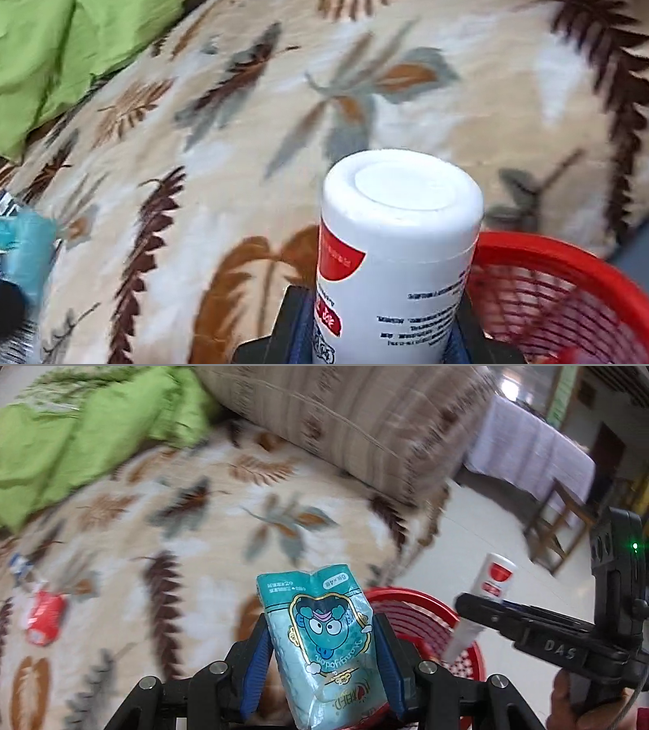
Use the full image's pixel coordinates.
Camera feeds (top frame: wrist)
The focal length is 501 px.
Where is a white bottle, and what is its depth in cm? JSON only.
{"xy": [394, 283], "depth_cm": 8.4}
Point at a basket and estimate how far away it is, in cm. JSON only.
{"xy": [618, 299], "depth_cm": 19.2}
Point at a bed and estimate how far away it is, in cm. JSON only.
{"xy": [382, 63], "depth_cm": 39.4}
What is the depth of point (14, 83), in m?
0.674
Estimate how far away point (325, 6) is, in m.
0.528
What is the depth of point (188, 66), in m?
0.579
